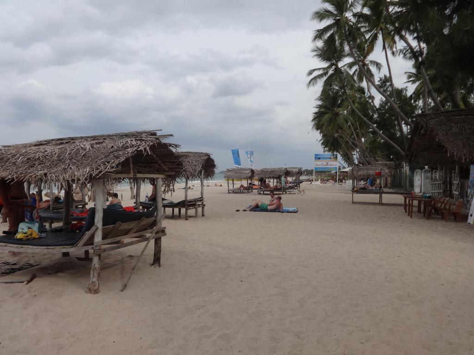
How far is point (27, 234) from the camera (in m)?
4.391
